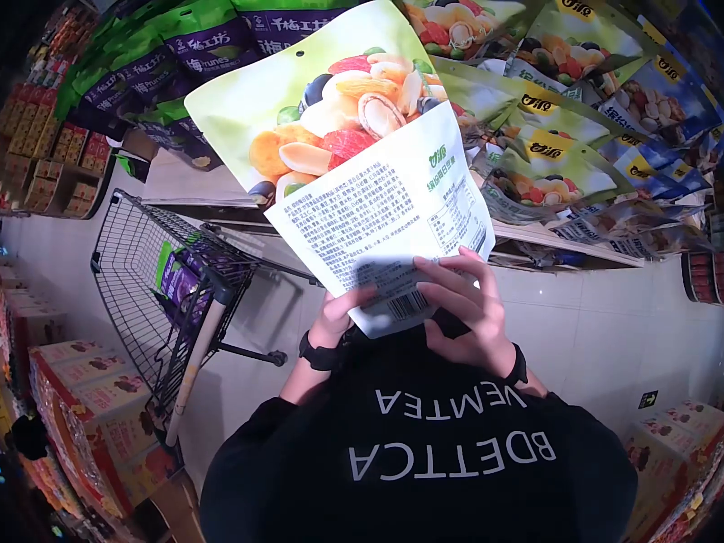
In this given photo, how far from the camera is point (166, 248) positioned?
77.8 cm

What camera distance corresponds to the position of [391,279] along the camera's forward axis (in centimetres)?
27.3

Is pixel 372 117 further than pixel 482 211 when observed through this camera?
No

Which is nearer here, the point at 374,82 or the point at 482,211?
the point at 374,82

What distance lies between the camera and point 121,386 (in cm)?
116.4

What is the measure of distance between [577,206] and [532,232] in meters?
0.187

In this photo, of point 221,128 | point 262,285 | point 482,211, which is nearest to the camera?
point 221,128

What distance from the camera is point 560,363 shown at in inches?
50.84

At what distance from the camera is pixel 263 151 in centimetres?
19.1

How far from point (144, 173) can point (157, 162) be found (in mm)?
63

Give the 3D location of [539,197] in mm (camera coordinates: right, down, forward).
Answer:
(301, -125, 390)

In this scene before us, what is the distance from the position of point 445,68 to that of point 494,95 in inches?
3.17

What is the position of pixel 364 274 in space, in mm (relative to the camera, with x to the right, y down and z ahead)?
(2, 3, 268)

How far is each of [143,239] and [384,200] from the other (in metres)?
1.279

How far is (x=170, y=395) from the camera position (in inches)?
22.86

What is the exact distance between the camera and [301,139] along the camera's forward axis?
190mm

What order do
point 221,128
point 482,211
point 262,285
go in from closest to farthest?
point 221,128 → point 482,211 → point 262,285

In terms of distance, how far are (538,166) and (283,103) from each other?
1.131ft

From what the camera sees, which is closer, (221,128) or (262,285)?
(221,128)

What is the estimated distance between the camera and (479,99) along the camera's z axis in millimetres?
318

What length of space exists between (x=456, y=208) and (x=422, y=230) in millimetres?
48

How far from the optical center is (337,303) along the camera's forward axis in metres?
0.276

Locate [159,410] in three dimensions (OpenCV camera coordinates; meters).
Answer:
(-0.548, 0.376, 0.531)
